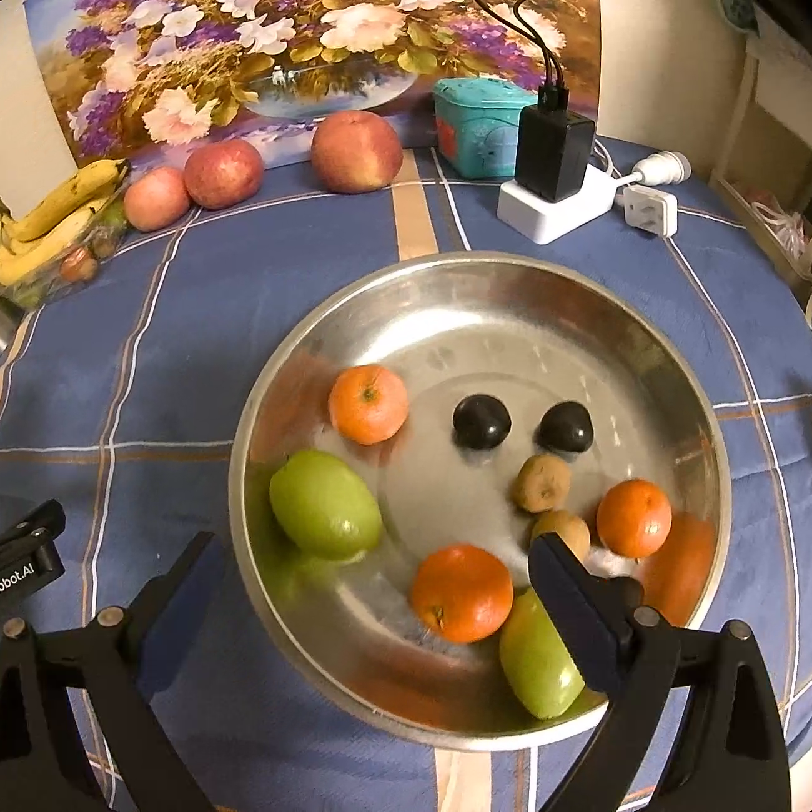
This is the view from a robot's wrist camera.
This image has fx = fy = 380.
The orange at (461, 588) is at a depth of 12.4cm.
The distance between the lens and the steel bowl at (524, 331) is 20.0cm.
The green fruit at (326, 508) has a width of 4.8cm.
